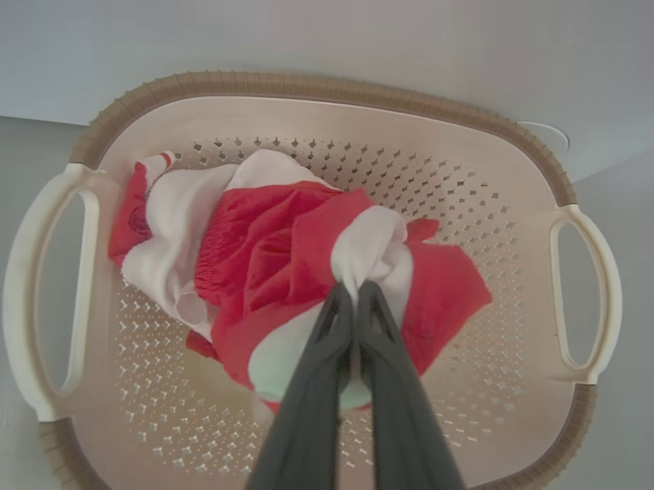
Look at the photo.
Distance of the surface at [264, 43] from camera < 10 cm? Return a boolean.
False

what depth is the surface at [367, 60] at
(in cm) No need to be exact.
I'd say 21 cm.

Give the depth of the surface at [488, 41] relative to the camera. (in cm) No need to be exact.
It's 19 cm away.

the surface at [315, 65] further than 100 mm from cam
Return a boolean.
True

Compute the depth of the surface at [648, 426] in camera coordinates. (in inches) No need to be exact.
14 in.

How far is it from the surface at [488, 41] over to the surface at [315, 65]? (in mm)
It comes to 105 mm.

